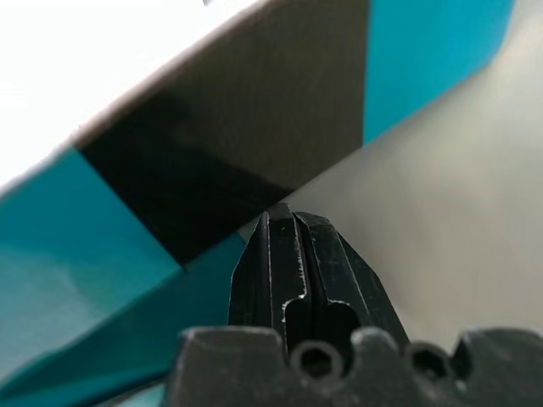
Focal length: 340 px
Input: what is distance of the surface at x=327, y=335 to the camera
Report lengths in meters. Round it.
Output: 0.06 m, roughly.
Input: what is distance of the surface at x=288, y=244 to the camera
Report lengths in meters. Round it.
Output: 0.07 m, roughly.
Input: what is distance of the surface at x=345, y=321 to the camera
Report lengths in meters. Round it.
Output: 0.06 m, roughly.
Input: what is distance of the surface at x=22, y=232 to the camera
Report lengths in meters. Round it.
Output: 0.07 m, roughly.
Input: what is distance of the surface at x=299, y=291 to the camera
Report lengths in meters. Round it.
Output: 0.06 m, roughly.
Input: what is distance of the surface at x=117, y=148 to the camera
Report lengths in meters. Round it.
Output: 0.07 m, roughly.
